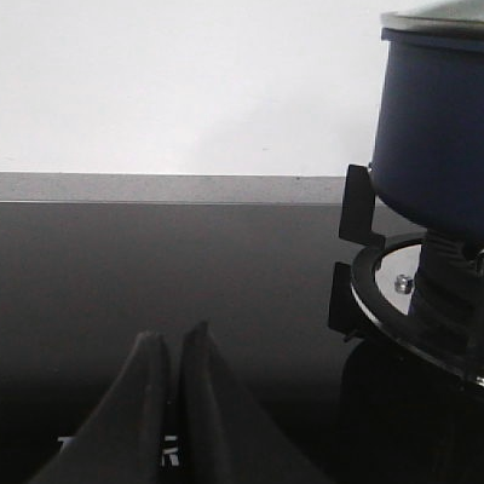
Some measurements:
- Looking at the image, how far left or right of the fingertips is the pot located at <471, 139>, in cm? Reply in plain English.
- The lateral offset of the pot located at <471, 139> from the gripper fingertips is 12.5 cm right.
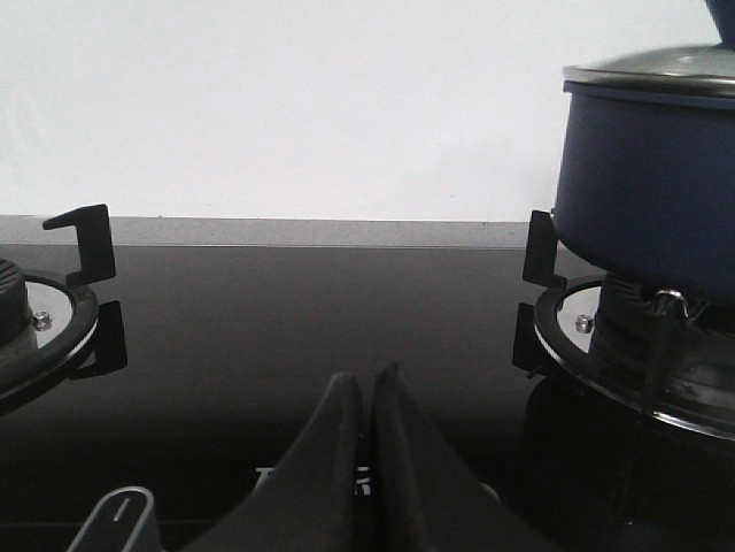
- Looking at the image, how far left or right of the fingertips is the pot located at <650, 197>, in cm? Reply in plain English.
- The lateral offset of the pot located at <650, 197> from the gripper fingertips is 12.6 cm right.
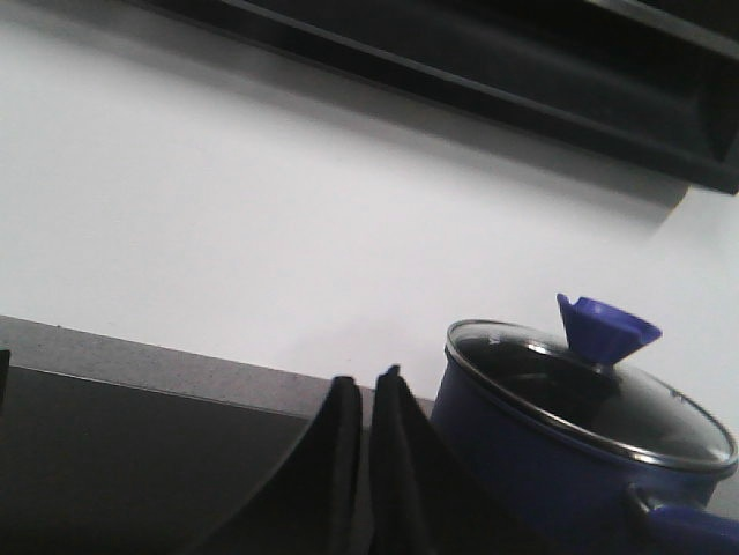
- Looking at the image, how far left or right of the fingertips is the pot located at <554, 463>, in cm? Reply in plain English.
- The lateral offset of the pot located at <554, 463> from the gripper fingertips is 9.1 cm right.
